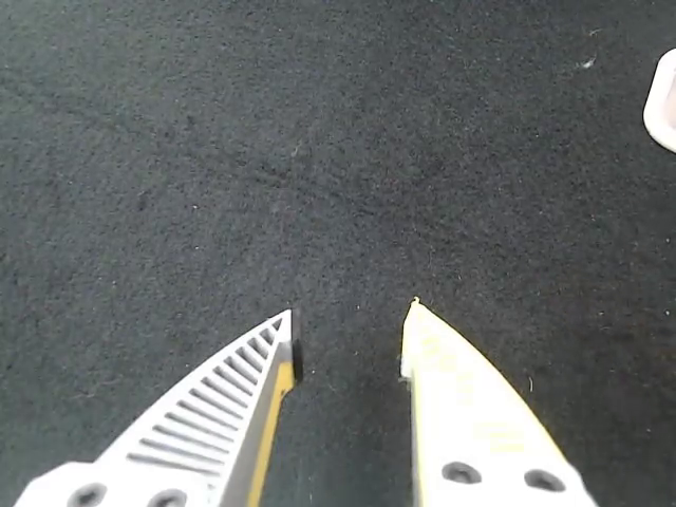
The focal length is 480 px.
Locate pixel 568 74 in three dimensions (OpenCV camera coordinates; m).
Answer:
(0.120, -0.093, 0.248)

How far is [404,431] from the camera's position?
0.164 metres

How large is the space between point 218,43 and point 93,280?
141 millimetres

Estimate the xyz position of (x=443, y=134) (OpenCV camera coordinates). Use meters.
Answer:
(0.050, -0.057, 0.227)

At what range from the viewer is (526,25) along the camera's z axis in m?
0.265

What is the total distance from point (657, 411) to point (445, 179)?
120 mm

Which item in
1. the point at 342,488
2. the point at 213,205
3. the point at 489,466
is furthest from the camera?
the point at 213,205

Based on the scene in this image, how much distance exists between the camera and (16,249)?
0.634 feet

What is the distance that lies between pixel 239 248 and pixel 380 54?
5.24 inches

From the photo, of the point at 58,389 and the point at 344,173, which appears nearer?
the point at 58,389

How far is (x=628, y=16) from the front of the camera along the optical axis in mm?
272

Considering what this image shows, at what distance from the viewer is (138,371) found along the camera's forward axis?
0.172m

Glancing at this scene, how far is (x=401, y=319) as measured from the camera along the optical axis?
7.18 inches

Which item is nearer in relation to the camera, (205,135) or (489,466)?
(489,466)

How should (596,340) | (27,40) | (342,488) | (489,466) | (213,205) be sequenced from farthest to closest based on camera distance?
(27,40) > (213,205) > (596,340) > (342,488) > (489,466)

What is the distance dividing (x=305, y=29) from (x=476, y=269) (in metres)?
0.162

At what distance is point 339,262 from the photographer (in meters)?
0.193

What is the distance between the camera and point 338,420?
16.5cm

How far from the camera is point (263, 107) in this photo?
23.3 cm

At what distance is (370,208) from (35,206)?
5.60 inches

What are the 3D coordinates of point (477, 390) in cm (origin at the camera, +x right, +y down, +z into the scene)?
(2.9, 2.8, 9.8)

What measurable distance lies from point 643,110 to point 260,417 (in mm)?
242

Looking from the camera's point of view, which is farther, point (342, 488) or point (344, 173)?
point (344, 173)
